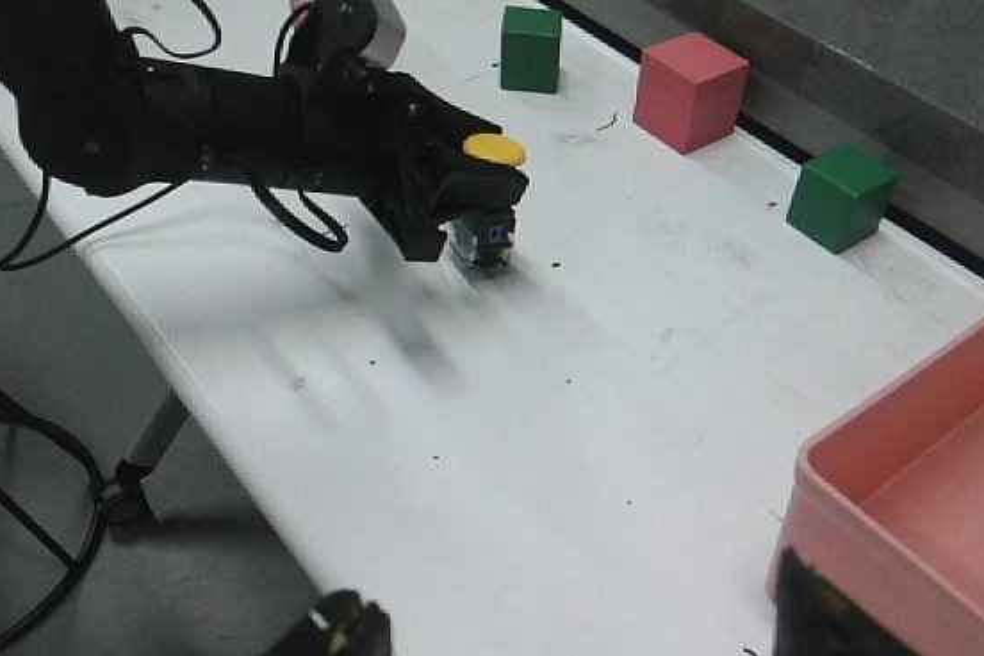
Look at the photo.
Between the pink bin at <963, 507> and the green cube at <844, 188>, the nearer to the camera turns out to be the pink bin.
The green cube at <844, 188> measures 6.4 centimeters across.
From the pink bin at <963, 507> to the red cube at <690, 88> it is 36.1 centimeters.
